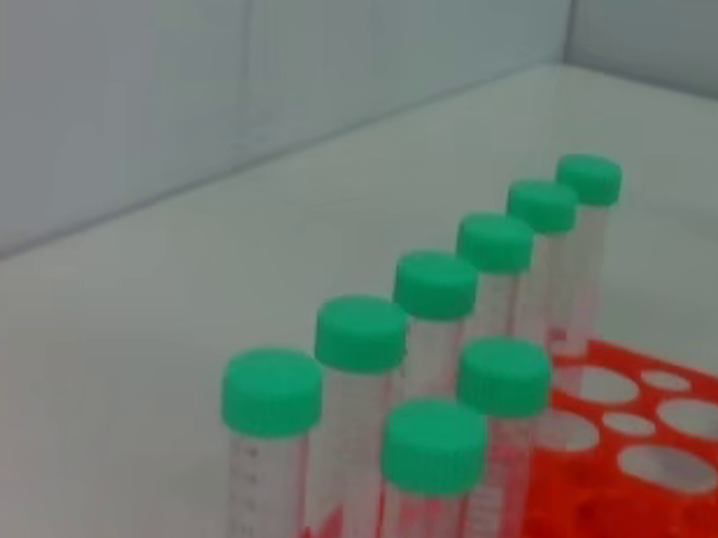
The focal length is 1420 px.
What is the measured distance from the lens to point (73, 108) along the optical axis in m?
0.62

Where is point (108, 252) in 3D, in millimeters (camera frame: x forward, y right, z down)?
(632, -110, -7)

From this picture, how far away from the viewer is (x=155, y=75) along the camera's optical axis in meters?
0.65

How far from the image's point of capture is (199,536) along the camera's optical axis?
0.45 metres

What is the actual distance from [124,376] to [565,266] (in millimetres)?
186

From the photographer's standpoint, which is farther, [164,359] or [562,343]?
[164,359]

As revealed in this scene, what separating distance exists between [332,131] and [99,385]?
307mm

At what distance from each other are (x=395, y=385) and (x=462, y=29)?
0.58 m

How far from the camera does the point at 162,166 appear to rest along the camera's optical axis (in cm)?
68.1

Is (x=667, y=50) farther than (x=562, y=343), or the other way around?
(x=667, y=50)

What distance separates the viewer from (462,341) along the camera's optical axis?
36.1 centimetres

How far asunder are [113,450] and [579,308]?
0.538 ft

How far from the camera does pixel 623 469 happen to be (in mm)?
414

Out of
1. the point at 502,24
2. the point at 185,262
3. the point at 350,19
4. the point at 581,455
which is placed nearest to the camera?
the point at 581,455

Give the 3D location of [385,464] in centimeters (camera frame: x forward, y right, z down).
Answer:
(28.2, 0.5, 3.9)

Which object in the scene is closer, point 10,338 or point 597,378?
point 597,378

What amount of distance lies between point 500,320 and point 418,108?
1.634 ft

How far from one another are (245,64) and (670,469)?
358 mm

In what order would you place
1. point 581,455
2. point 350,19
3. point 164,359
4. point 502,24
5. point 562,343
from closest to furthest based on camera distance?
1. point 581,455
2. point 562,343
3. point 164,359
4. point 350,19
5. point 502,24

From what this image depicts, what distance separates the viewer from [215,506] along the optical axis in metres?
0.46

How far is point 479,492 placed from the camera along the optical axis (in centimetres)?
31.9

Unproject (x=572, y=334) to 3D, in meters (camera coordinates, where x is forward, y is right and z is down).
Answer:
(0.451, 0.068, 0.021)

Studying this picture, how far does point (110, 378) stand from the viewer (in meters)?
0.53
